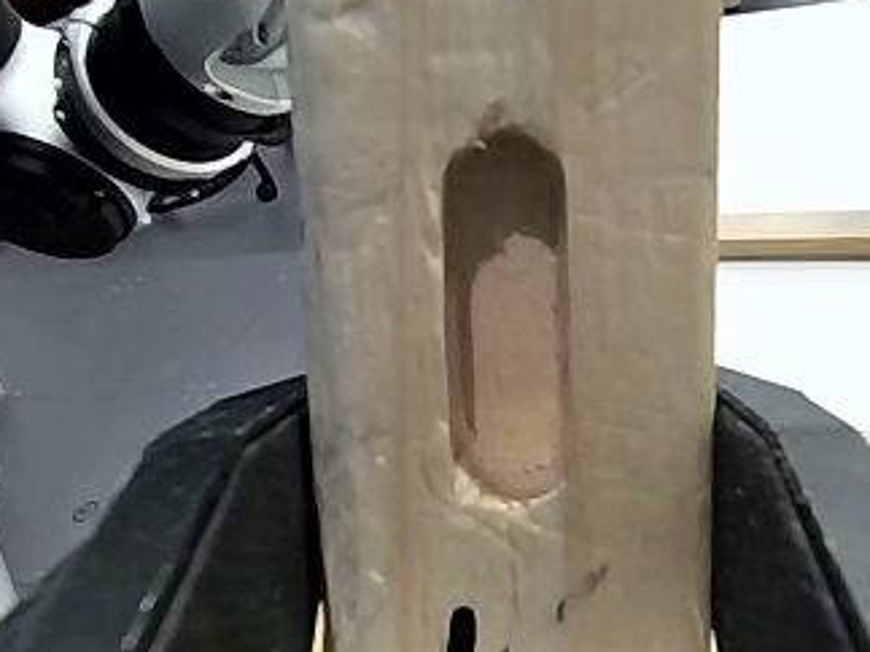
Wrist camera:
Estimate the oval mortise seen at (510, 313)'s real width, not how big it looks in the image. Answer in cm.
1.2 cm
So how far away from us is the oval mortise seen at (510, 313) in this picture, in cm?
8.0 cm
